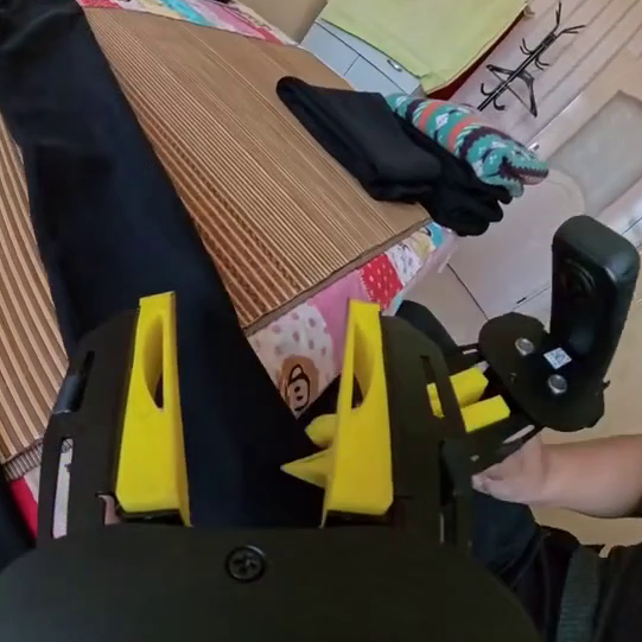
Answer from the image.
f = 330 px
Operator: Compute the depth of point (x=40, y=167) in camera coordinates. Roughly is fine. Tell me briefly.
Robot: Its depth is about 25cm.
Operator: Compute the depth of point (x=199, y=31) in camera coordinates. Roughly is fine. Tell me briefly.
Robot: Its depth is about 77cm.
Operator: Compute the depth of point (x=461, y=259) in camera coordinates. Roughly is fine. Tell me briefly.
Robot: Its depth is about 281cm.
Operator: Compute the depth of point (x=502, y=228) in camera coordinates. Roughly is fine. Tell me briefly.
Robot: Its depth is about 252cm.
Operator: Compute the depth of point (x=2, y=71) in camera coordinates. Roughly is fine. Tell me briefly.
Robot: Its depth is about 26cm.
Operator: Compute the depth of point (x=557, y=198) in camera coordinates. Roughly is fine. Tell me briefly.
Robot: Its depth is about 220cm.
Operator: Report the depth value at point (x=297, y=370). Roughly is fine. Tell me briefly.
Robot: It's roughly 37cm from the lens.
